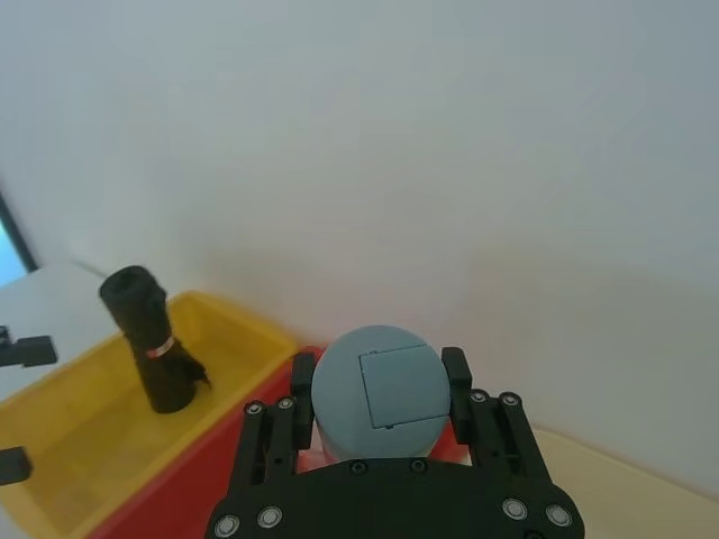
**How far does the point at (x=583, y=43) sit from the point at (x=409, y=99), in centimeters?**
10.2 cm

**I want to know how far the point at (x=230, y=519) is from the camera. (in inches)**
3.9 in

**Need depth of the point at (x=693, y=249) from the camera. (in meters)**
0.235 m

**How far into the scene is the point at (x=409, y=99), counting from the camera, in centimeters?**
28.3 cm

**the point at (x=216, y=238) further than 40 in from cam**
nope

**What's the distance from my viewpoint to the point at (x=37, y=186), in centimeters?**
65.9 cm

